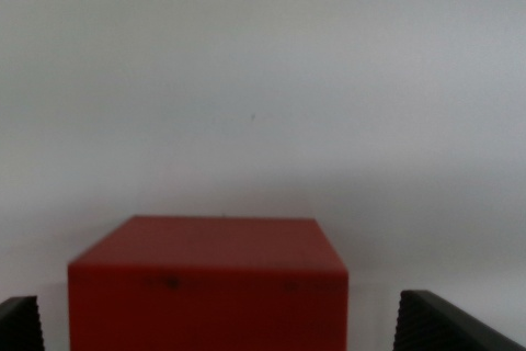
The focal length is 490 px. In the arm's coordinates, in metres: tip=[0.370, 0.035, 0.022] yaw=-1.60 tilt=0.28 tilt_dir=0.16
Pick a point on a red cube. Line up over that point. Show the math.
Red cube: pixel (208, 302)
Going straight down, the gripper lands at: (225, 333)
Offset right in the picture: about -0.003 m
Offset up in the picture: about 0.014 m
Picture right, in the arm's axes = (cos(yaw), sin(yaw)) = (cos(-1.60), sin(-1.60)) = (-0.029, -1.000)
Picture up, in the arm's axes = (-sin(yaw), cos(yaw)) = (1.000, -0.029)
Move = offset right * picture right + offset up * picture up = -0.003 * (-0.029, -1.000) + 0.014 * (1.000, -0.029) = (0.014, 0.003) m
Target = tip + move = (0.370, 0.035) + (0.014, 0.003) = (0.384, 0.038) m
Length of the move = sqrt(0.014^2 + 0.003^2) = 0.014 m
Lined up before the move (within 0.02 m)? 0.014 < 0.02, so yes
